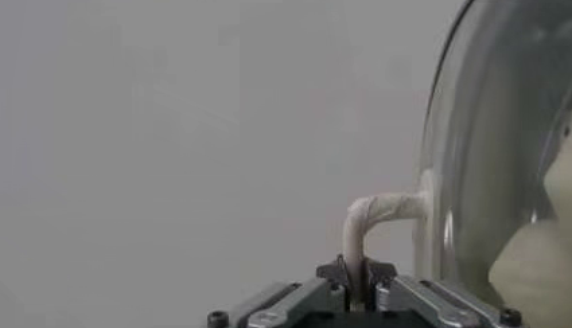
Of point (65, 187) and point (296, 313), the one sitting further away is point (65, 187).
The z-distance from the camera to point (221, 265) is 525 mm.
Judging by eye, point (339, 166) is 518 mm from the camera.
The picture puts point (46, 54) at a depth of 534 mm.
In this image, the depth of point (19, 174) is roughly 540 mm.
